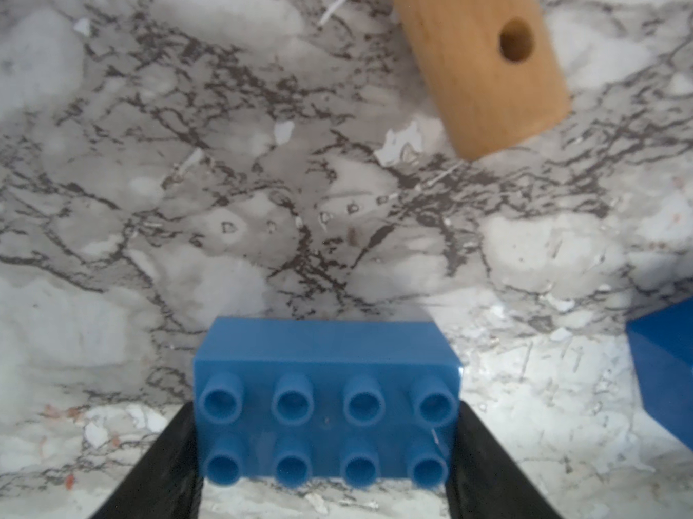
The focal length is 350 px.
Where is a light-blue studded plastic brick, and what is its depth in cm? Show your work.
Position in the image: (324, 399)
Endpoints: (195, 401), (458, 407)
Apparent size = sqrt((458 - 195)^2 + (407 - 401)^2) = 263 px
Real size: about 5.9 cm
Depth = focal length * real size / apparent size = 350 * 5.9 / 263 = 7.9 cm
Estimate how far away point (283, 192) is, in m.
0.093
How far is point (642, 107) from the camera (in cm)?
8.9
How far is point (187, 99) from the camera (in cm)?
8.8
